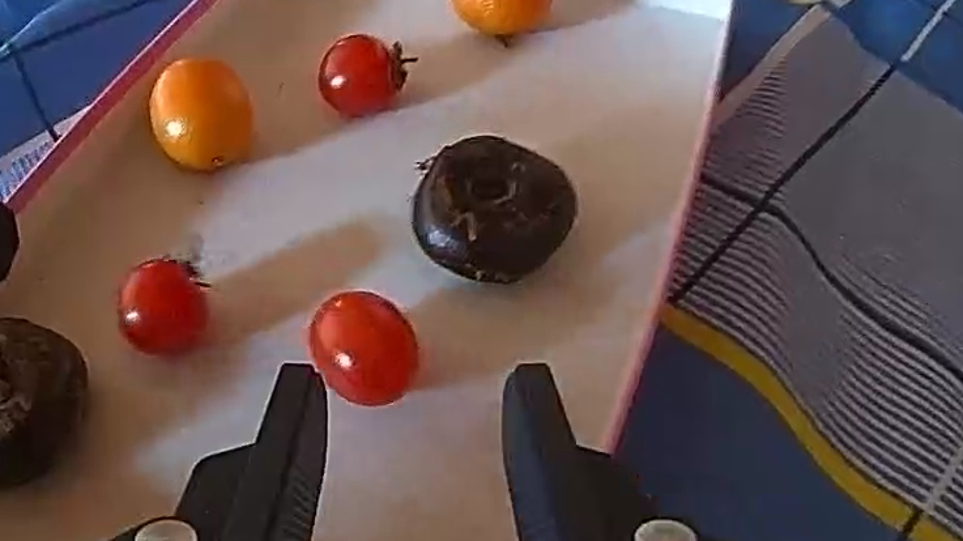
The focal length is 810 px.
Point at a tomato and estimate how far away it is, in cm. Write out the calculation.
Location: (366, 346)
Edges: (328, 299), (403, 397)
Span in pixels = √((403 - 328)² + (397 - 299)²) = 123 px
Physical span ≈ 3.1 cm
Depth = focal length × physical span / span in pixels = 810 × 3.1 / 123 = 20.4 cm
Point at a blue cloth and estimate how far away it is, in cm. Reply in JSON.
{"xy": [954, 242], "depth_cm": 21.8}
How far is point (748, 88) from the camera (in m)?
0.270
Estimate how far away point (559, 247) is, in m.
0.232
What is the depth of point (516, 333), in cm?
21.4
